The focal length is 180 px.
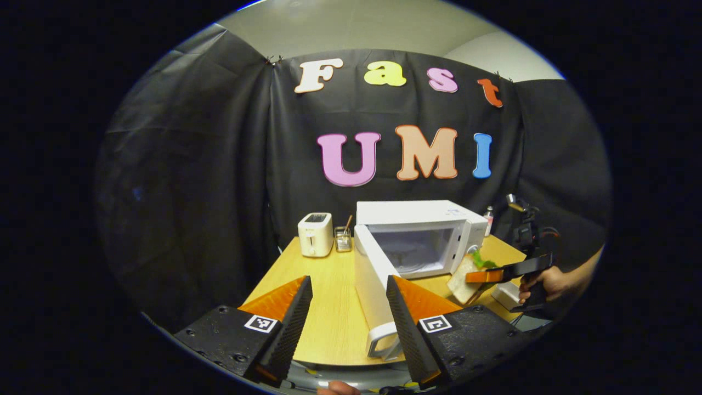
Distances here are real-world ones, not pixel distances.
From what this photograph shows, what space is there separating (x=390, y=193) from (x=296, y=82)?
0.868m

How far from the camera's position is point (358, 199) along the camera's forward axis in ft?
2.816

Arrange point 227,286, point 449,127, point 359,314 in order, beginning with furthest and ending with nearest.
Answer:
point 449,127 → point 227,286 → point 359,314

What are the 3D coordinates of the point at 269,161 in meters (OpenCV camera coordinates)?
(-0.407, -0.233, 0.797)

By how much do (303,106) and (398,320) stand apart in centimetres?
97.5

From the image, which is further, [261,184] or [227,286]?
[261,184]

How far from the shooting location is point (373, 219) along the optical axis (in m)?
0.462

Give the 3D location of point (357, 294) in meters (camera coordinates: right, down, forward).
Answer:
(0.020, 0.306, 0.446)

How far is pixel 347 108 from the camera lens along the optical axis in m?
0.757

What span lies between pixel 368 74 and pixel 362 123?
0.355 m

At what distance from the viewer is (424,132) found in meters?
0.758

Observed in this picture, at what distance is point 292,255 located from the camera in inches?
25.96

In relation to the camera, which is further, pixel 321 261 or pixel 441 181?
pixel 441 181

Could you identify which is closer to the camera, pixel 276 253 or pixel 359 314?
pixel 359 314

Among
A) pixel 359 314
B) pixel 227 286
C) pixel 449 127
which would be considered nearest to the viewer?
pixel 359 314

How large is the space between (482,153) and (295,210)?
108.4cm

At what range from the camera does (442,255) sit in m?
0.499

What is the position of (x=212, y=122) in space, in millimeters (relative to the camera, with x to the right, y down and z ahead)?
(-523, -343, 442)

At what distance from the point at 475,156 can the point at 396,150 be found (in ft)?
1.533

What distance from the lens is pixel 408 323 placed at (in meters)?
0.070

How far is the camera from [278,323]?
0.063m

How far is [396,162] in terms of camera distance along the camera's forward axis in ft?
2.631

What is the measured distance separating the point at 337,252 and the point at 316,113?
75.5 cm
